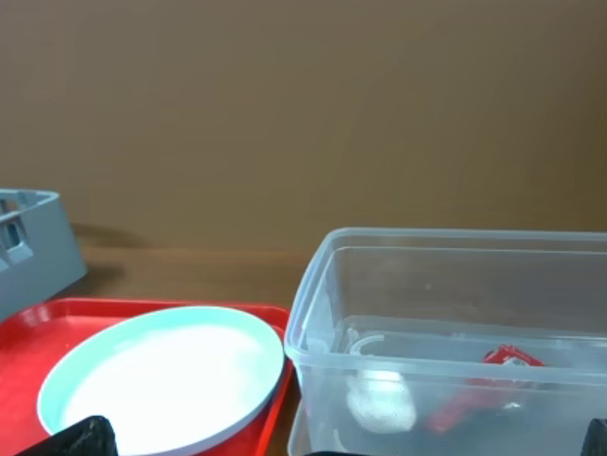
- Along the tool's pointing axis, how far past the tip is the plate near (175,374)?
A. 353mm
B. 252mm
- B
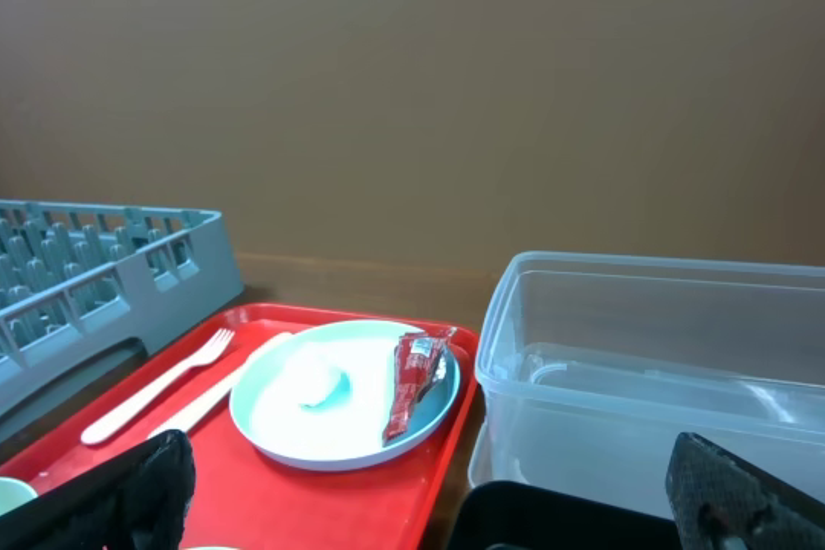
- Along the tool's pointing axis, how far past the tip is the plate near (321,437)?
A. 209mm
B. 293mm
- A
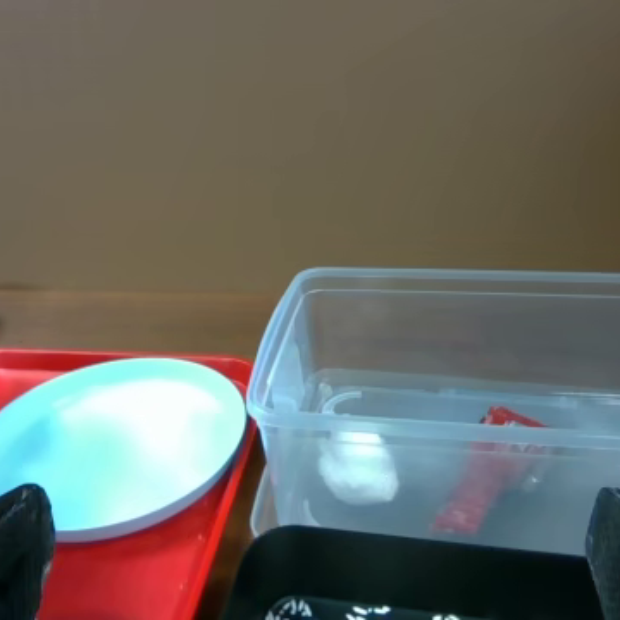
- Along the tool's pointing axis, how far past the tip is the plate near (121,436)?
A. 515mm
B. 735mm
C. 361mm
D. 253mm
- D
